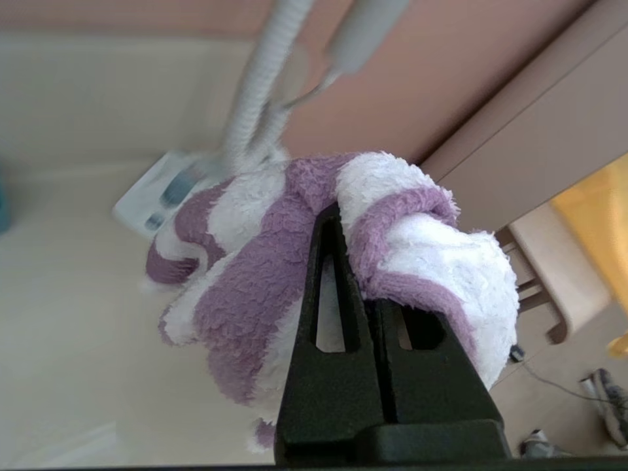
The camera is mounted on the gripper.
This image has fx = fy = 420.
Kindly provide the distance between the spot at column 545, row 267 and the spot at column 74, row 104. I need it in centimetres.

66.2 centimetres

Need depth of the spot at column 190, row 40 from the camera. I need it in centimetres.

28.2 centimetres

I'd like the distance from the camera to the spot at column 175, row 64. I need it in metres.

0.292 metres

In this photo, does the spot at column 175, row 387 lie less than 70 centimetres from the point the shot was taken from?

yes

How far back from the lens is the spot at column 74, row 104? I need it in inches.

11.3 inches

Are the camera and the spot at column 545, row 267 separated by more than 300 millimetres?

yes

